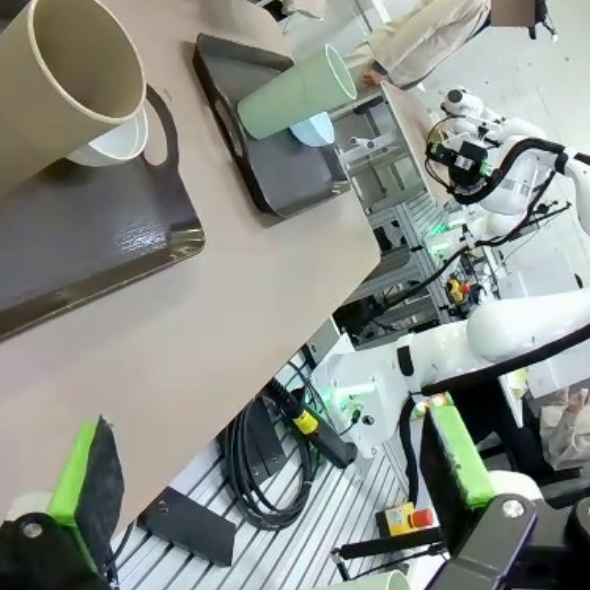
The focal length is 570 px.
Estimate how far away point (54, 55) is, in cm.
31.1
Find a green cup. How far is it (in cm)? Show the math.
Location: (317, 85)
Opposite edges: (283, 73), (306, 119)
Size in pixels = √((306 - 283)² + (119 - 73)²) = 51 px
Actual size ≈ 7.3 cm
Distance = focal length · actual size / size in pixels = 570 · 7.3 / 51 = 81.6 cm
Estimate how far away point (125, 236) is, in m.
0.499
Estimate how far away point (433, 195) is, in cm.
263.3
